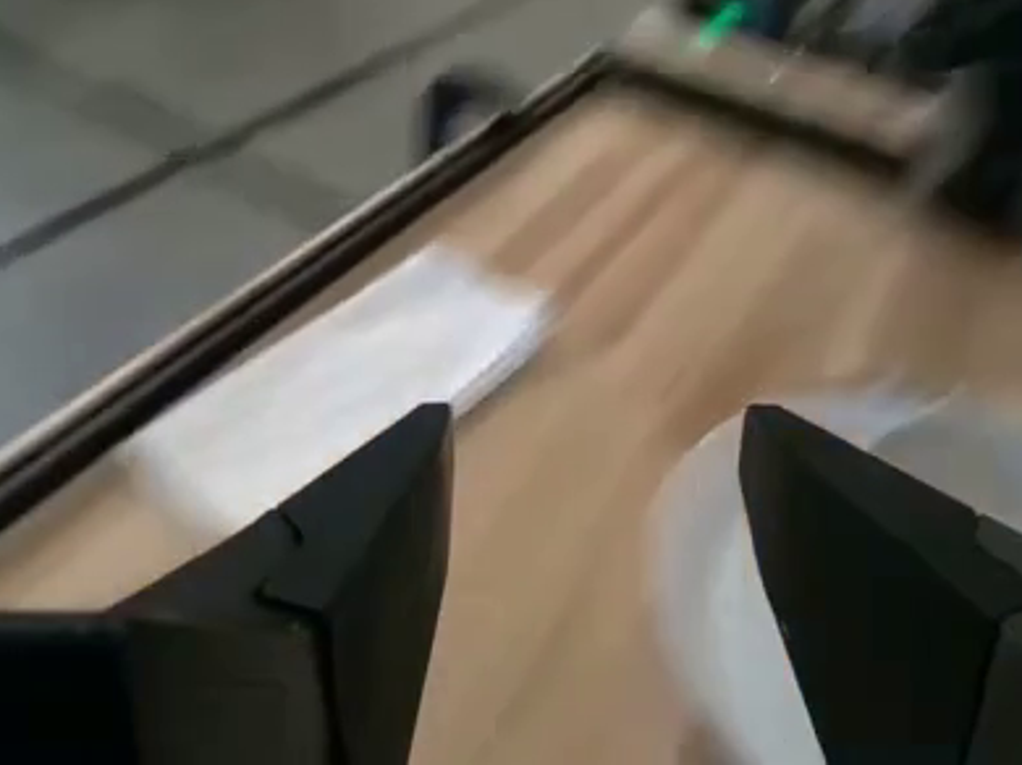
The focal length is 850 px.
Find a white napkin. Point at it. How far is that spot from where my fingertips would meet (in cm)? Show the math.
Where the fingertips would meet: at (617, 450), depth: about 11.0 cm
White napkin: at (436, 331), depth: about 53.5 cm
Ahead = object depth - fingertip depth = 53.5 - 11.0 = 42.5 cm
Right of the fingertips: about -7.4 cm
Down from the fingertips: about 0.0 cm
Straight-line distance = sqrt(ahead^2 + right^2 + down^2) = sqrt(42.5^2 + (-7.4)^2 + 0.0^2) = 43.1 cm
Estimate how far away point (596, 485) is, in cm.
46.7
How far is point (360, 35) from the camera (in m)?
2.858
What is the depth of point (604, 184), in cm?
70.3
